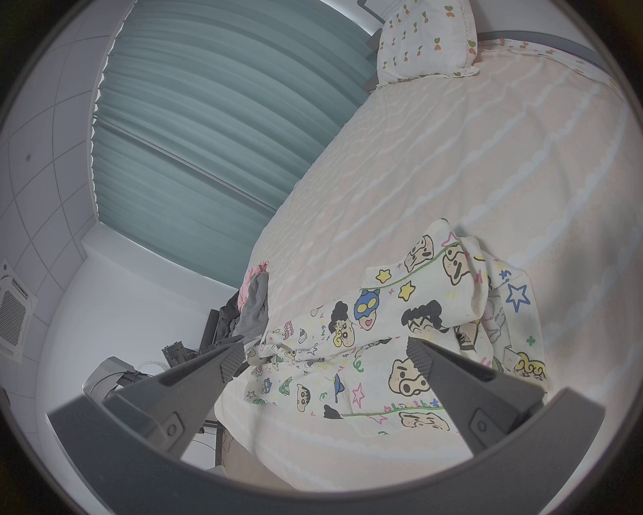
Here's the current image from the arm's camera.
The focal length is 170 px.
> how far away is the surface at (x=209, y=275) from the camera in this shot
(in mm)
2377
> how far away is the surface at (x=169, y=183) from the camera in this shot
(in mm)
1321
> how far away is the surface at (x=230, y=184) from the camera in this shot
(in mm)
1442
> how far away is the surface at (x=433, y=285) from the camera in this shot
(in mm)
149
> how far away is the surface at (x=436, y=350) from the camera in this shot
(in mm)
63
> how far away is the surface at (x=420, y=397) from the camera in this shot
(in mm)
114
